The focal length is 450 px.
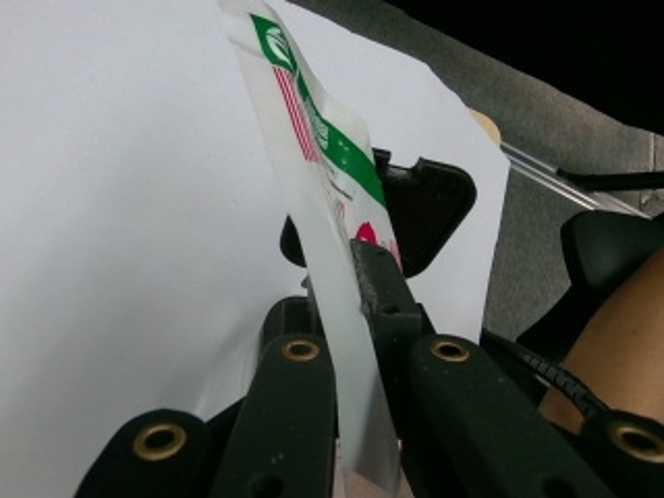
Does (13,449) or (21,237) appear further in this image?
(21,237)

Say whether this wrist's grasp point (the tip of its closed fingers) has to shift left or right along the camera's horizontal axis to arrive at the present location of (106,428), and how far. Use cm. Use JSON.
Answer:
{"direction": "left", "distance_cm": 13.0}

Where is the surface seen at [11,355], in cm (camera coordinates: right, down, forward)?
(-18.3, 6.1, 24.6)

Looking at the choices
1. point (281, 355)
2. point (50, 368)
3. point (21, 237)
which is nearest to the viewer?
point (281, 355)

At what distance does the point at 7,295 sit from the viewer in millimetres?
258

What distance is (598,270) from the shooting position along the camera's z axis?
38.6 centimetres

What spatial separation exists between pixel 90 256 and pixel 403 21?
140.8 centimetres

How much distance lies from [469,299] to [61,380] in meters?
0.28

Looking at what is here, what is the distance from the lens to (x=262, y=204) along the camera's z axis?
33.3cm

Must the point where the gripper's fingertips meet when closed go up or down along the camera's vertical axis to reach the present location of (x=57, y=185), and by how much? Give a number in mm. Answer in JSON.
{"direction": "up", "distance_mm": 50}

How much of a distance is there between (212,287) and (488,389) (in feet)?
0.83

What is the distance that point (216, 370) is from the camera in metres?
0.28

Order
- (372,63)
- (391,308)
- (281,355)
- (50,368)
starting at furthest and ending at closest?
(372,63), (50,368), (391,308), (281,355)

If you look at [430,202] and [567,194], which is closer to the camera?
[430,202]

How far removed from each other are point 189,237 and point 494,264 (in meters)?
0.99

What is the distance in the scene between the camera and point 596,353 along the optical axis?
11.48 inches

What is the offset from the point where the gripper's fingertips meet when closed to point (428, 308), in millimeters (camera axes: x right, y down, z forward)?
(66, 36, 219)

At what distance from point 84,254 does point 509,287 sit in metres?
1.05

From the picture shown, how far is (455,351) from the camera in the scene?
0.245ft

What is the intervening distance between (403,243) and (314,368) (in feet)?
0.47

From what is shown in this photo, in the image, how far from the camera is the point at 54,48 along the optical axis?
33.6 centimetres

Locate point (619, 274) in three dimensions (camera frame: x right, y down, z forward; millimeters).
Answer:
(240, 22, 388)

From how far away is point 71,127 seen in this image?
1.028ft

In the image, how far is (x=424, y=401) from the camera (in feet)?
0.22

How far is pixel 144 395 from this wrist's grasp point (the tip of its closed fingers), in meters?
0.20

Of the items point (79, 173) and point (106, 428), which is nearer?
point (106, 428)

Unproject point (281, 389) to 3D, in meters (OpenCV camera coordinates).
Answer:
(-0.007, 0.020, 0.063)
